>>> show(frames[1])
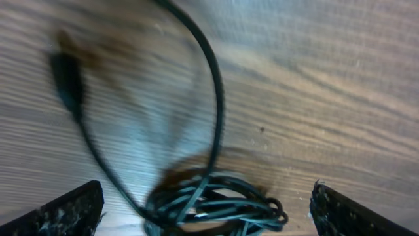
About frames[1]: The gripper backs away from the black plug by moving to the right.
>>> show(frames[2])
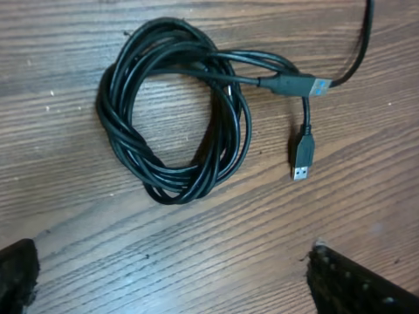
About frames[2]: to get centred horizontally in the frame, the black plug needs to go left.
